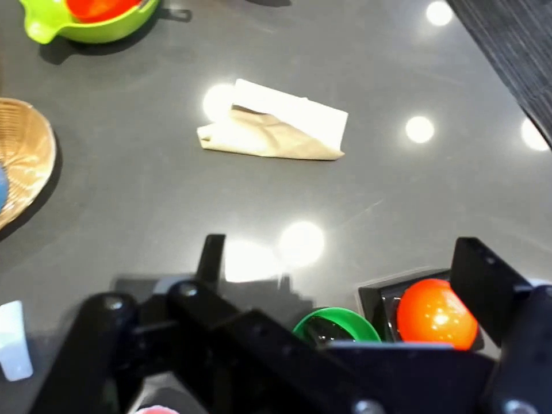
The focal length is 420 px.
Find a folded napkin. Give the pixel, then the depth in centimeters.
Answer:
(272, 129), 53.6 centimeters

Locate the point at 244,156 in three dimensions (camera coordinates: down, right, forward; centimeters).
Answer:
(-6.9, -4.3, 57.3)

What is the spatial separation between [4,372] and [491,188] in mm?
672

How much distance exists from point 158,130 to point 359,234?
0.306 m

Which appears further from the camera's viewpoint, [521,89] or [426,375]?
[521,89]

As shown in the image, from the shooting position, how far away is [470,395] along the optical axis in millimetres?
83

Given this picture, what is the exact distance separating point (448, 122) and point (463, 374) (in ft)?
1.964

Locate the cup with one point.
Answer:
(99, 8)

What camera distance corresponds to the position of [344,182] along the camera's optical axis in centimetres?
58.6

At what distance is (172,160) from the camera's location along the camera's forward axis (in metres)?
0.560

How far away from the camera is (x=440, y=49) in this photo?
25.52 inches

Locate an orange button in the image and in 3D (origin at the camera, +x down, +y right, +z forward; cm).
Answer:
(436, 313), at (11.3, 17.0, 45.4)

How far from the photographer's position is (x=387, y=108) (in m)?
0.617

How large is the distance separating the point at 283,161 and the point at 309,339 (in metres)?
0.236

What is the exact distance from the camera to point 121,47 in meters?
0.579

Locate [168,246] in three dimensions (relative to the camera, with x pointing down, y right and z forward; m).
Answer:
(0.051, -0.139, 0.540)

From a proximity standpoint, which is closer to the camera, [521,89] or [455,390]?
[455,390]

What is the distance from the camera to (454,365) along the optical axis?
0.302 feet

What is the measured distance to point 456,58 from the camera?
650mm

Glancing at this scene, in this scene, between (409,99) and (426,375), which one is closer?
(426,375)
